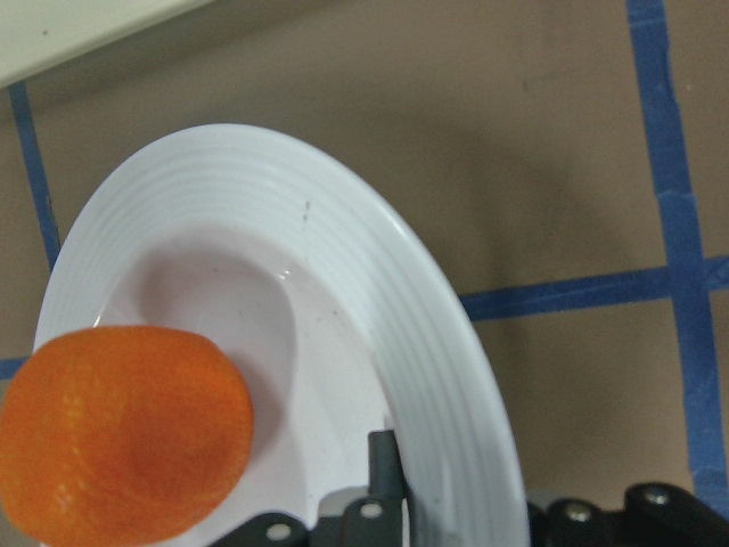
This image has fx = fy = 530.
Prompt: What's the camera's distance to the surface at (297, 198)?
A: 9.8cm
B: 15.1cm
Response: B

Prompt: Say the depth of the surface at (695, 89).
A: 15.3cm
B: 10.1cm
Response: A

Prompt: For this image, determine the depth of the surface at (571, 222).
A: 16.8cm
B: 33.7cm
Response: A

